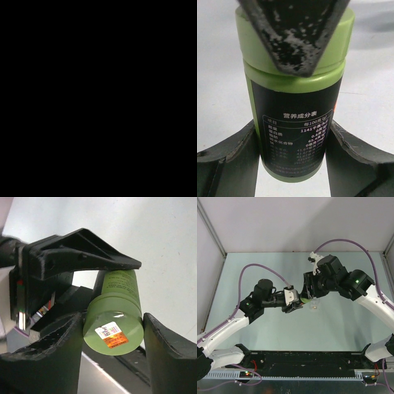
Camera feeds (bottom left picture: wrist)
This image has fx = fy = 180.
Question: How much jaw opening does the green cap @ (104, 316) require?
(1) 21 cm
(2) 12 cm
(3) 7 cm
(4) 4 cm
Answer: (4) 4 cm

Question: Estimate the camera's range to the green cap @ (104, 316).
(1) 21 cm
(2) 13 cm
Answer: (2) 13 cm

